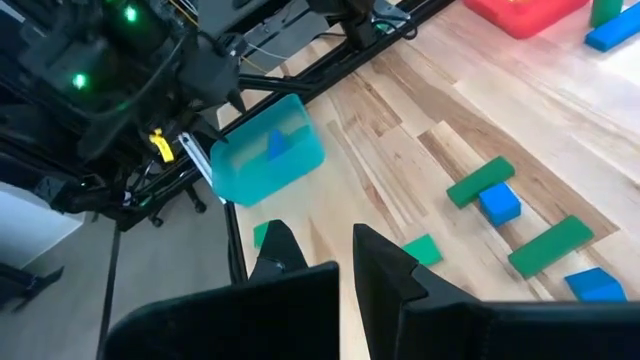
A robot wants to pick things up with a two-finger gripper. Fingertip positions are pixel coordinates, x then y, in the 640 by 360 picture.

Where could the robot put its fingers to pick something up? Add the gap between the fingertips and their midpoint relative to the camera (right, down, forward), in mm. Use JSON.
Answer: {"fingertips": [[477, 220], [523, 196]], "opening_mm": 54, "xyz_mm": [192, 31, 356]}

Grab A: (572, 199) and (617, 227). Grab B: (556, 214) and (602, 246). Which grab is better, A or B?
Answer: B

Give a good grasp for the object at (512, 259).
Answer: [[530, 231], [570, 269]]

